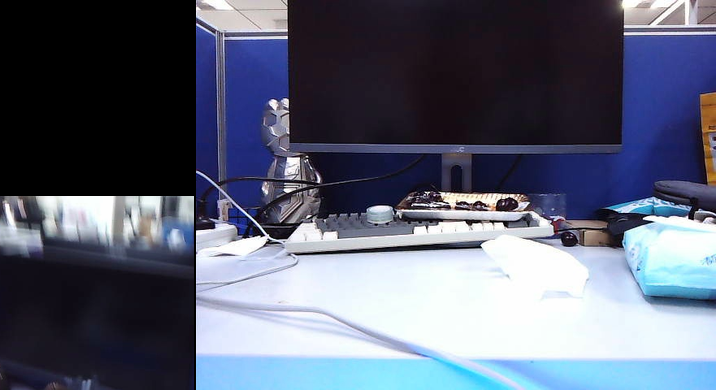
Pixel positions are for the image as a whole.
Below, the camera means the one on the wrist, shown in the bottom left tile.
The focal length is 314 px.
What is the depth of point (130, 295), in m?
0.750
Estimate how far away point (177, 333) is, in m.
0.730
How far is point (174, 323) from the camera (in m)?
0.727
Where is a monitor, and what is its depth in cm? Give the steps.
Position in the image: (91, 324)
Edges: (77, 375), (95, 253)
Apparent size = sqrt((95 - 77)^2 + (375 - 253)^2) = 123 px
Actual size: about 33.0 cm
Distance = focal length * actual size / apparent size = 314 * 33.0 / 123 = 84.2 cm
